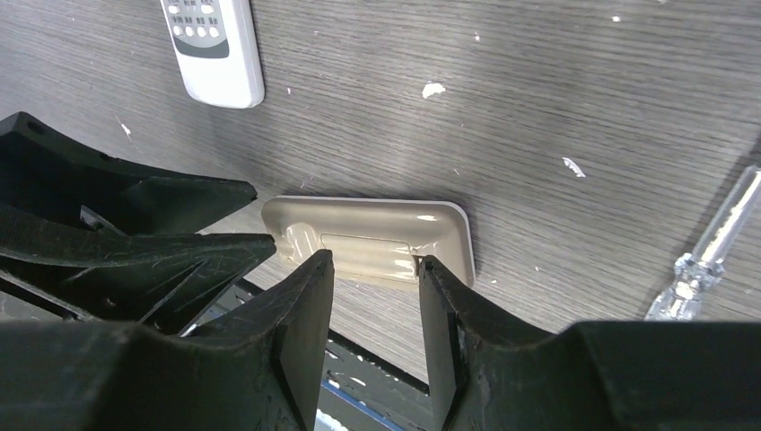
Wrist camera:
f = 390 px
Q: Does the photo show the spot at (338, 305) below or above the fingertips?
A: below
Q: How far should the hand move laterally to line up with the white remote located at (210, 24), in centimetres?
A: left 8.3 cm
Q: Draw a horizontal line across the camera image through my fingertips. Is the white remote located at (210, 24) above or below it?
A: above
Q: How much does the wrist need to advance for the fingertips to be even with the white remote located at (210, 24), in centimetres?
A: 11.2 cm
